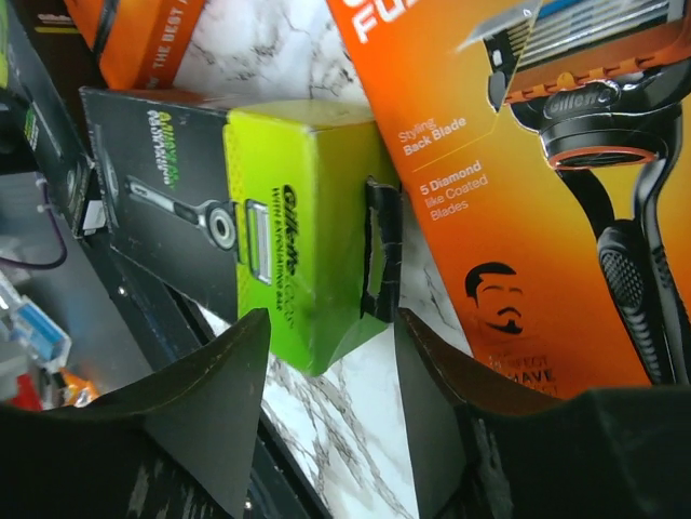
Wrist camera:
Query: What's the distance to point (381, 501) from the camera position?
1. 6.6 centimetres 2. 25.3 centimetres 3. 12.9 centimetres
Result: 2.
Query: Report the point-to-point distance between point (358, 451) and point (30, 362).
1. 93.4 centimetres 2. 296.0 centimetres 3. 137.1 centimetres 4. 201.5 centimetres
Result: 1.
Query: which one is more distant point (30, 362) or point (360, 117)
1. point (30, 362) 2. point (360, 117)
Result: 1.
Query: what depth is point (577, 330) at
1. 8.2 centimetres 2. 12.3 centimetres
Result: 2.
Query: Estimate how far from the lens point (311, 186) is.
1. 49.2 centimetres 2. 25.9 centimetres 3. 7.1 centimetres 4. 13.6 centimetres
Result: 4.
Query: How far off is point (577, 330) from point (29, 204)?
1. 69.6 centimetres 2. 144.5 centimetres
Result: 1.
